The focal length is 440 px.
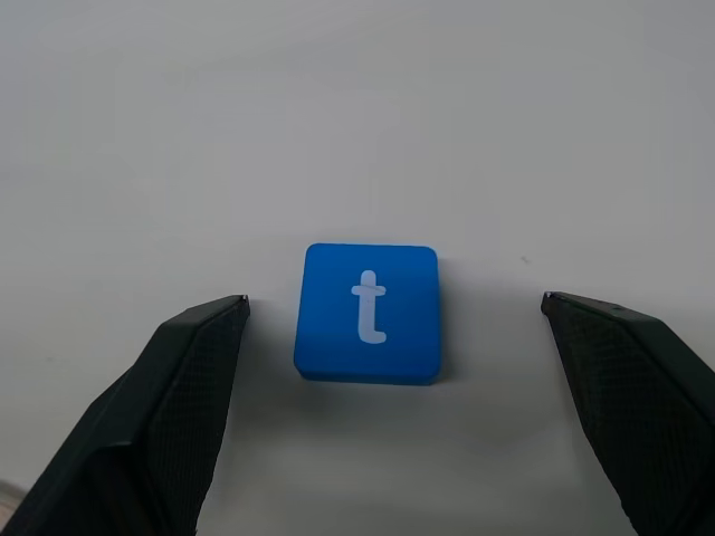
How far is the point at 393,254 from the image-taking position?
0.354ft

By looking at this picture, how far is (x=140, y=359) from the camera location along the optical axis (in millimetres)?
68

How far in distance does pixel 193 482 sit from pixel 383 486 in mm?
42

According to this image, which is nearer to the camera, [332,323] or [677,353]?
[677,353]

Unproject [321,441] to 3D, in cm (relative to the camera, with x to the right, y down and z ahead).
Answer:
(-0.7, 3.9, 9.8)

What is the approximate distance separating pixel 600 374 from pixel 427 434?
39mm

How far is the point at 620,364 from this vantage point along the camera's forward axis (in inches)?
2.89

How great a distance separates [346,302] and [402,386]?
2.5cm

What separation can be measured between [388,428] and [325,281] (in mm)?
37

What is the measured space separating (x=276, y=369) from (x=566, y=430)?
6.9cm

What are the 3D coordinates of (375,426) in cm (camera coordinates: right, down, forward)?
(0.5, 3.6, 10.1)

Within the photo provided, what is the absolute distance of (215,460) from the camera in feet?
0.26

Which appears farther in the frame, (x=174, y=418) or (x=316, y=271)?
(x=316, y=271)

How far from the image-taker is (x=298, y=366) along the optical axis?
96 mm

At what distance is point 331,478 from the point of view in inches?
3.71

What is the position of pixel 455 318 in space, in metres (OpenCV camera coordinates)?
(0.026, 0.013, 0.113)

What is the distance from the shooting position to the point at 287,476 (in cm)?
9.4

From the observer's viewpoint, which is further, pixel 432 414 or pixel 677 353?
pixel 432 414

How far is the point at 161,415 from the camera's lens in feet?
0.20

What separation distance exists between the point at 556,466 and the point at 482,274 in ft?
0.16

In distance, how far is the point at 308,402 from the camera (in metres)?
0.10
